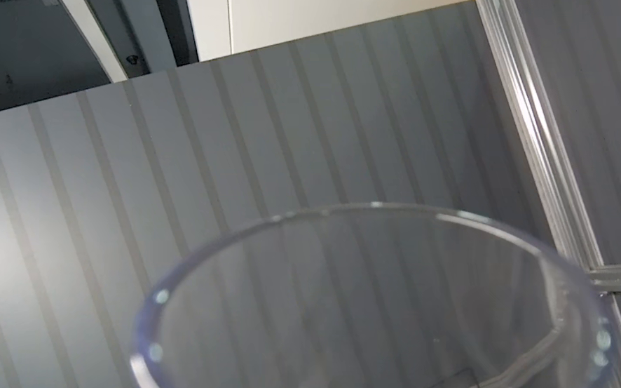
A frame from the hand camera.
the surface at x=226, y=74 to the surface at x=569, y=43 straight line (cm) = 49.2
distance between the surface at x=116, y=115 and the surface at x=490, y=143 (cm) = 54.5
the surface at x=467, y=78 observed depth (cm) = 75.8
sensor-to-surface at x=569, y=43 distance (cm) = 66.1
the surface at x=226, y=74 depth estimate (cm) = 70.3
line length the surface at x=247, y=152 to the surface at x=467, y=78 (cm) = 36.8
